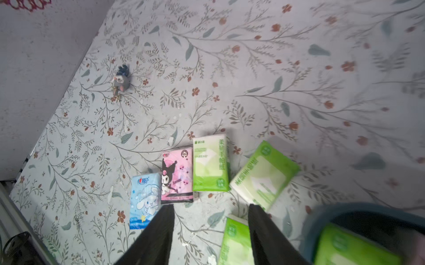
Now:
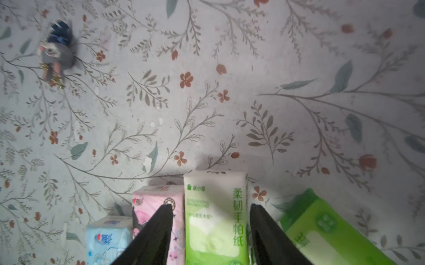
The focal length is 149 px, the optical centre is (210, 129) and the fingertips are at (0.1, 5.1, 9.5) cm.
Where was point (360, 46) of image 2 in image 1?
[285, 69]
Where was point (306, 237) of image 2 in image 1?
[256, 159]
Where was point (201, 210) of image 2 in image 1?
[202, 153]
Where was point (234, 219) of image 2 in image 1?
[219, 155]
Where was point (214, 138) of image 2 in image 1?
[211, 121]
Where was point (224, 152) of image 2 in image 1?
[216, 128]
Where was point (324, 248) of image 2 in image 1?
[265, 163]
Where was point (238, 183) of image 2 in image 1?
[221, 137]
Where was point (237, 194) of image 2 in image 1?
[221, 142]
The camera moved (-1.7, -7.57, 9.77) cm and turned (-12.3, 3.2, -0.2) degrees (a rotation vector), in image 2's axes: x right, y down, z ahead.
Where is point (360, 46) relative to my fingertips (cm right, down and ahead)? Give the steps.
In image 1: (285, 69)
Lens distortion: small
With the camera's turn undone = (285, 69) rotated by (12.3, -3.2, 0.2) degrees = (283, 30)
Parallax in x = 283 - 360 = -77 px
Pixels from centre = 283 - 210 = 73 px
Depth = (focal length × move right - pixels from centre × move ahead) / parallax = (149 × (-1.7) - 73 × 9.77) / (-77) = (-253.3 - 713.21) / (-77) = -966.51 / (-77) = 12.6 cm
Right of the camera ≈ 12.7 cm
Down from the camera ≈ -6.7 cm
From the fingertips = (right, down, depth) - fingertips = (12.7, -6.7, 12.6) - (0.1, 5.1, 9.5) = (12.6, -11.8, 3.1) cm
Is that point where the fingertips would close? no
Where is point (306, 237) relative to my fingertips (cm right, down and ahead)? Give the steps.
In image 1: (256, 159)
Lens distortion: small
With the camera's turn undone = (256, 159) rotated by (12.3, -3.2, 0.2) degrees = (246, 127)
Parallax in y = 127 - 237 = -110 px
Pixels from centre = 127 - 129 = -2 px
Depth = (focal length × move down - pixels from centre × move ahead) / parallax = (149 × (-7.57) - (-2) × 9.77) / (-110) = (-1127.93 - (-19.54)) / (-110) = -1108.39 / (-110) = 10.1 cm
Right of the camera ≈ 6.5 cm
Down from the camera ≈ 6.9 cm
From the fingertips = (right, down, depth) - fingertips = (6.5, 6.9, 10.1) - (0.1, 5.1, 9.5) = (6.4, 1.8, 0.6) cm
Is that point where the fingertips would close? no
